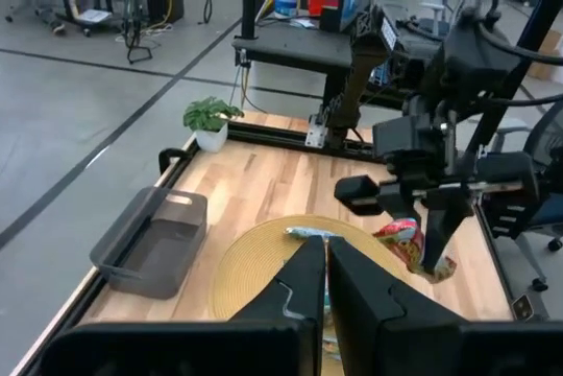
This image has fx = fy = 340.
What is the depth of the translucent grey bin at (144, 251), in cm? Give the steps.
True size ≈ 20.5 cm
Edge pixels: (124, 291), (174, 191)
Size in the image = √((174 - 124)² + (291 - 191)²) = 112 px
Depth = focal length · true size / size in the image = 340 · 20.5 / 112 = 62.2 cm
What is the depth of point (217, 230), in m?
0.655
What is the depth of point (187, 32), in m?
3.342
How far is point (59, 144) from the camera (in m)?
2.047
